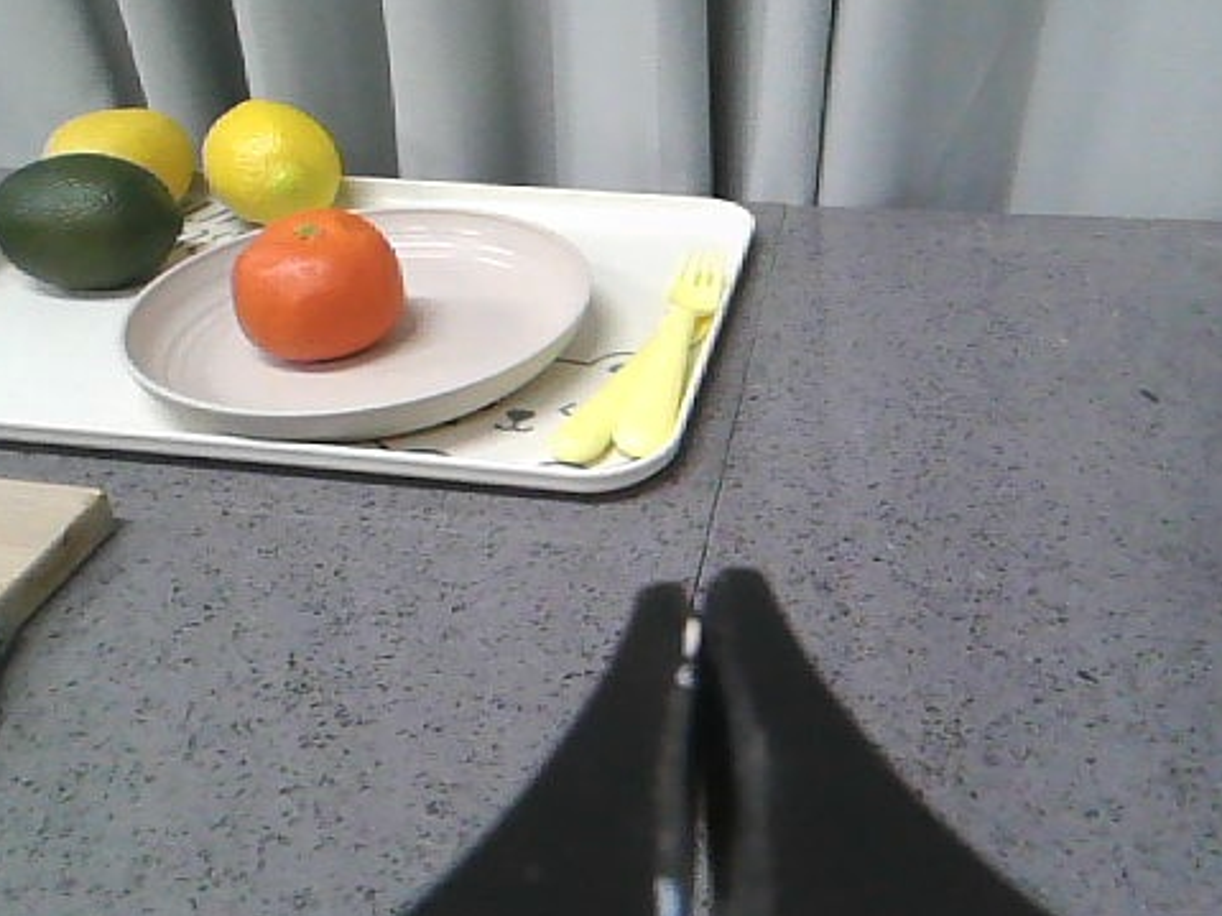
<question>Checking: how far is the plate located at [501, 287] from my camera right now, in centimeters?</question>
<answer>Its depth is about 61.7cm.</answer>
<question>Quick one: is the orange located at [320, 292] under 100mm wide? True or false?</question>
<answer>true</answer>
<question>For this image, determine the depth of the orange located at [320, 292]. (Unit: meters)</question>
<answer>It's 0.514m away.</answer>
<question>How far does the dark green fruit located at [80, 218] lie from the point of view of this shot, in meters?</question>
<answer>I'd estimate 0.582m.</answer>
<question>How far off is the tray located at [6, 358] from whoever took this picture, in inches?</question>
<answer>Around 22.2in.</answer>
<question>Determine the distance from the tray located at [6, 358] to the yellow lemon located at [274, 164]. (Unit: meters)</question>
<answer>~0.154m</answer>
